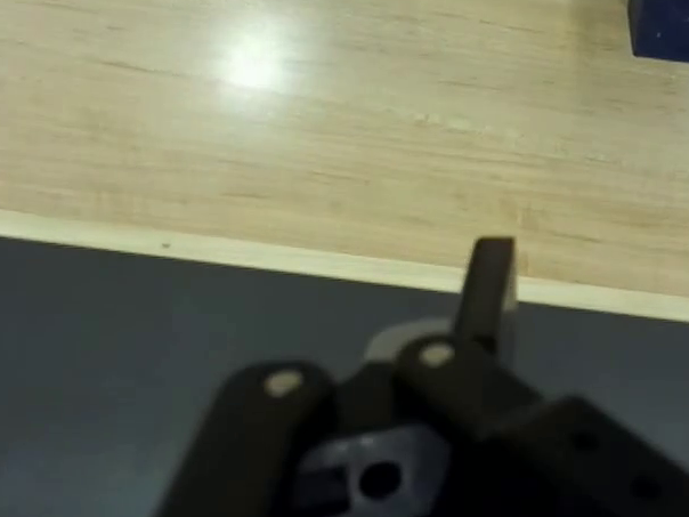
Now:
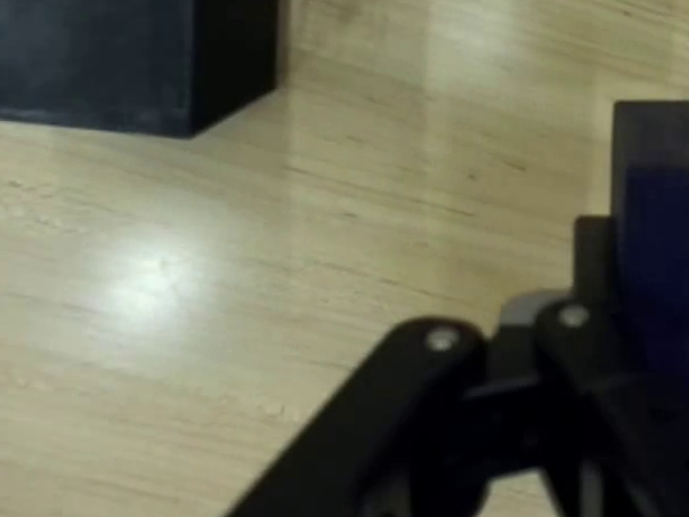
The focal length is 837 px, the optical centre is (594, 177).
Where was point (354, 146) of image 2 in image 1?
out of view
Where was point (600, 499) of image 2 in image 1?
on the gripper
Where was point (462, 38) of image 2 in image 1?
out of view
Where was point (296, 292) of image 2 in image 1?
[424, 36]
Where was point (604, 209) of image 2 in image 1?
out of view
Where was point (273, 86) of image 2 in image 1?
out of view
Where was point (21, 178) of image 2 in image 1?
out of view
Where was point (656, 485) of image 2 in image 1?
on the gripper
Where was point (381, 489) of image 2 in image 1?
on the gripper
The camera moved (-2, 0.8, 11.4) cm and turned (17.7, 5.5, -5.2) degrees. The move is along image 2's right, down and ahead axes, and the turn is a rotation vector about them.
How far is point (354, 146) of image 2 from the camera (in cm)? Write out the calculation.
In image 1: out of view, so can't triangulate
Depth ≈ 25.8 cm
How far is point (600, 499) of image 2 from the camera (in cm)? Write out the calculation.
In image 1: it moves with the camera, so can't triangulate
Depth ≈ 10.1 cm
